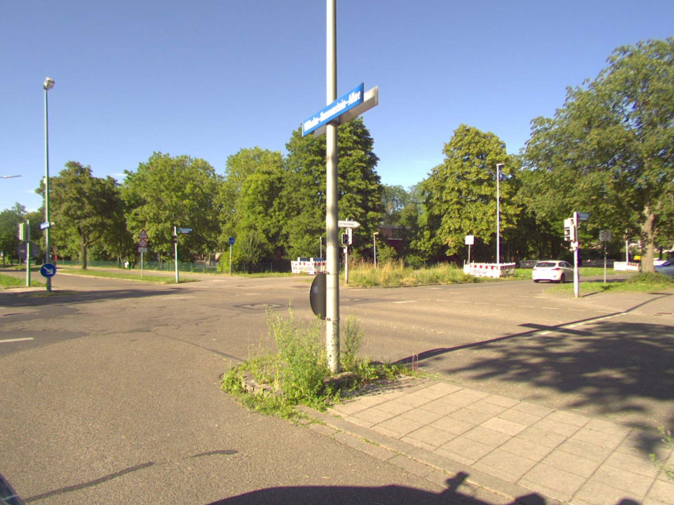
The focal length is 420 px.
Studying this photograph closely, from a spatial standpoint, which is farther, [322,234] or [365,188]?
[322,234]

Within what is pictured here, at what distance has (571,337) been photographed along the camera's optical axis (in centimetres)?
855

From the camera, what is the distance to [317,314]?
11.5m

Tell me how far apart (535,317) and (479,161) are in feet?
166

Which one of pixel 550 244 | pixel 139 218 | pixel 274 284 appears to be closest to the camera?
pixel 274 284

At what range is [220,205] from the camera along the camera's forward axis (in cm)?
6785

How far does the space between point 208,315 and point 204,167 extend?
66344 millimetres

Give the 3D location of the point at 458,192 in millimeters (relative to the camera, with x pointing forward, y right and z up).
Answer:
(53320, 14907, 7260)

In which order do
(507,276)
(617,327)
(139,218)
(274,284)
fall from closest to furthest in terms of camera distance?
(617,327)
(274,284)
(507,276)
(139,218)

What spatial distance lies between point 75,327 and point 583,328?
11.0 meters

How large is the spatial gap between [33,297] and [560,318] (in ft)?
60.6

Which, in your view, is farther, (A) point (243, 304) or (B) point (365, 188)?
(B) point (365, 188)

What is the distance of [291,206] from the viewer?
4717 centimetres

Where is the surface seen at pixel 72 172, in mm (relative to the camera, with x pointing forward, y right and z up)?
(44526, -28840, 8503)

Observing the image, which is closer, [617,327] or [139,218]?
[617,327]

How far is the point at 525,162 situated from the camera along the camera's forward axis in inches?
949

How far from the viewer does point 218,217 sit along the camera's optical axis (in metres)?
73.7

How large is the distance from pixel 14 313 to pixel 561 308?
16786 millimetres

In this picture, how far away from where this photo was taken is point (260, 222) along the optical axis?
46.8 m

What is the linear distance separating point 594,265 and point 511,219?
3079cm

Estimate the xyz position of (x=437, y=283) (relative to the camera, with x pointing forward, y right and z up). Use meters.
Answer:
(27.20, 6.28, -1.93)

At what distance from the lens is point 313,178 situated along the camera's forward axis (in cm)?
4458

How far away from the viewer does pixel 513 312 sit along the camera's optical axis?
1265cm
